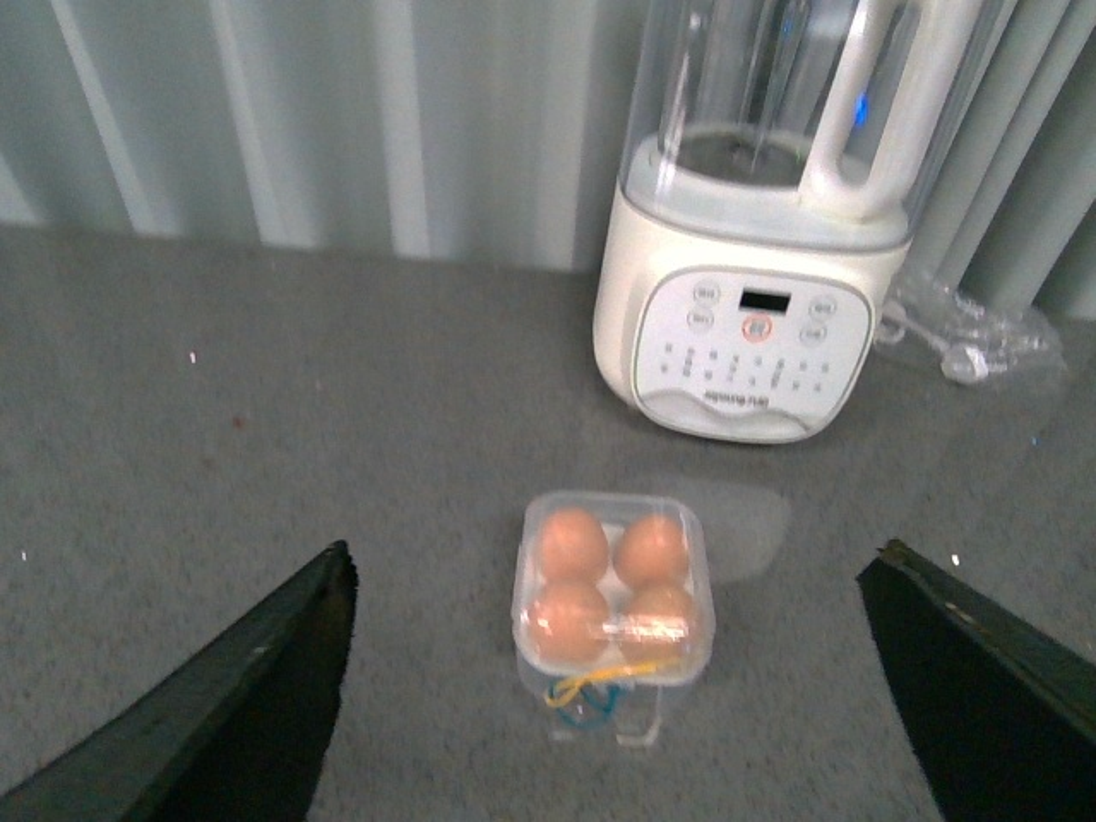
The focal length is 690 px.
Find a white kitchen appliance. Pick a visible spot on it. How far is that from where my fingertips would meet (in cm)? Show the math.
Where the fingertips would meet: at (607, 565), depth ≈ 10.2 cm
White kitchen appliance: at (697, 307), depth ≈ 45.7 cm
Ahead = object depth - fingertip depth = 45.7 - 10.2 = 35.5 cm
Right of the fingertips ≈ 9.2 cm
Down from the fingertips ≈ -9.7 cm
Distance = √(ahead² + right² + down²) = √(35.5² + 9.2² + (-9.7)²) = 37.9 cm
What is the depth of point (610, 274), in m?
0.509
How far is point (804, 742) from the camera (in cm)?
35.5
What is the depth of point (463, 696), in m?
0.359
